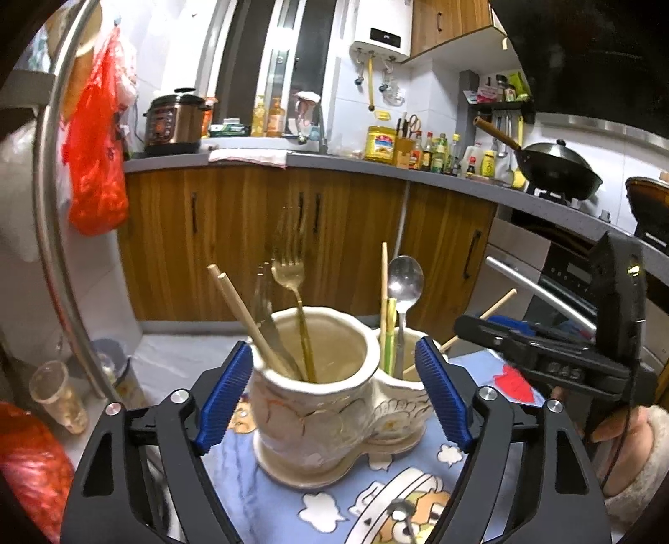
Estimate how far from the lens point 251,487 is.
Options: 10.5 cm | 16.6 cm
16.6 cm

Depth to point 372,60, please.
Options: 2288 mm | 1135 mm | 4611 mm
1135 mm

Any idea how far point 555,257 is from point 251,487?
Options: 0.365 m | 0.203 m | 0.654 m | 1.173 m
0.654 m

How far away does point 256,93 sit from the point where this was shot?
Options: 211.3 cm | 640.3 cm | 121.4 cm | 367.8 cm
121.4 cm

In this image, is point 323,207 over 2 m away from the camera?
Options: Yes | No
No

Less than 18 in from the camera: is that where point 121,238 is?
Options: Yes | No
No

